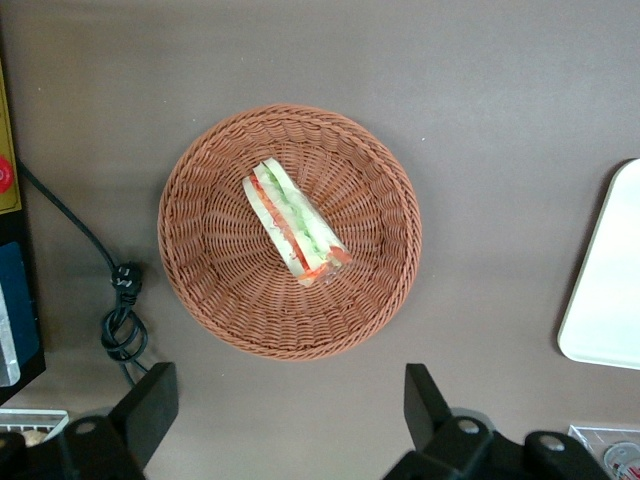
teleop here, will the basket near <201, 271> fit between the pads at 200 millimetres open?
Nope.
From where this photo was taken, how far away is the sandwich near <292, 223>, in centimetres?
37.8 centimetres.
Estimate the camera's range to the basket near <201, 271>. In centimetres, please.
47.6 centimetres.
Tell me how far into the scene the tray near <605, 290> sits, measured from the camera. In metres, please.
0.489 metres.
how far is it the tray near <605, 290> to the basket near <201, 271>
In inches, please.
20.0 inches.
